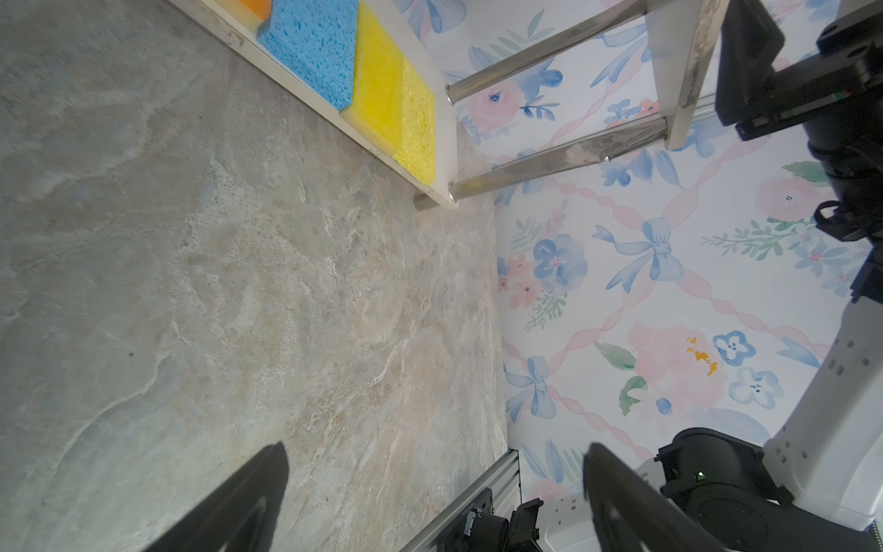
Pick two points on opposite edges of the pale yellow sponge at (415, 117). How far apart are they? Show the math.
Actual size ≈ 12.6 cm
Opposite edges: (415, 70), (415, 177)
Size in pixels = 177 - 70 = 107 px
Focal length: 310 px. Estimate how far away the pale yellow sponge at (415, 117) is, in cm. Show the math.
Depth = focal length * actual size / size in pixels = 310 * 12.6 / 107 = 36.5 cm
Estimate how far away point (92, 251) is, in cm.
18.5
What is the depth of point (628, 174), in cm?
77.1
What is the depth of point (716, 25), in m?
0.211
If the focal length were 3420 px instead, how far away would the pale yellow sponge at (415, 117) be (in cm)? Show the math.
Depth = focal length * actual size / size in pixels = 3420 * 12.6 / 107 = 402.7 cm
